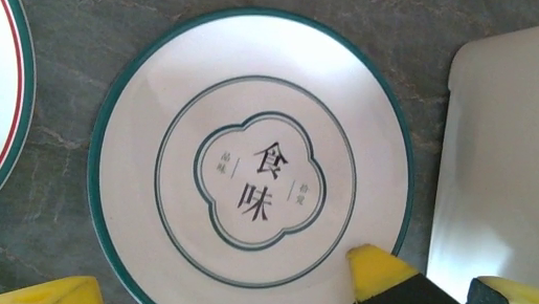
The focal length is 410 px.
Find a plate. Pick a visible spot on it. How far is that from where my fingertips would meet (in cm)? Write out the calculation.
Where the fingertips would meet: at (280, 299), depth: about 9.4 cm
Plate: at (251, 148), depth: about 23.6 cm
Forward = object depth - fingertip depth = 23.6 - 9.4 = 14.2 cm
Right of the fingertips: about -1.5 cm
Down from the fingertips: about -3.4 cm
Straight-line distance = sqrt(forward^2 + right^2 + down^2) = sqrt(14.2^2 + (-1.5)^2 + (-3.4)^2) = 14.7 cm
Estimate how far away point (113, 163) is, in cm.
20.1
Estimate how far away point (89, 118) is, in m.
0.200
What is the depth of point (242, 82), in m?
0.230
